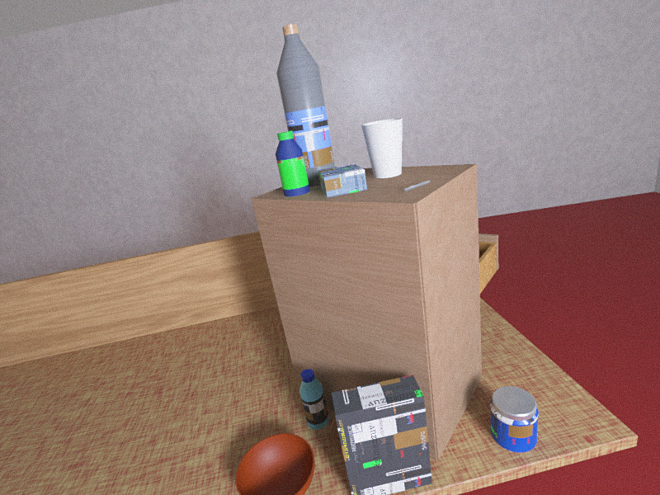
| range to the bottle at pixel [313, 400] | 82.8 cm |
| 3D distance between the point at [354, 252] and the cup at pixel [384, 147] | 22.5 cm |
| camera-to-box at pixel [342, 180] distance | 66.9 cm |
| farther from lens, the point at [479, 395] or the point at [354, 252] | The point at [479, 395] |
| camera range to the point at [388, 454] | 65.7 cm |
